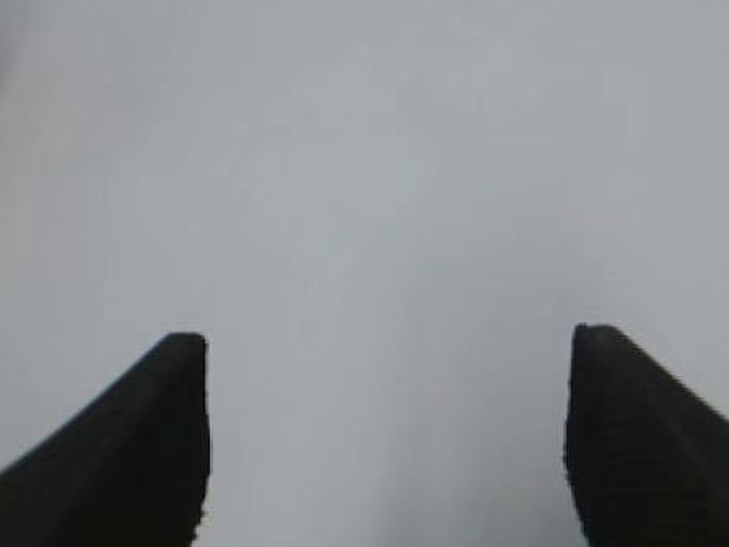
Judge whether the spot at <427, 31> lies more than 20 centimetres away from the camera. yep
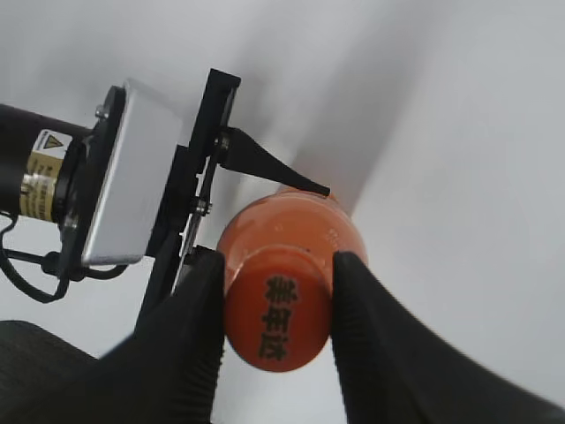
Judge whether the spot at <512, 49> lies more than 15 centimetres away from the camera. yep
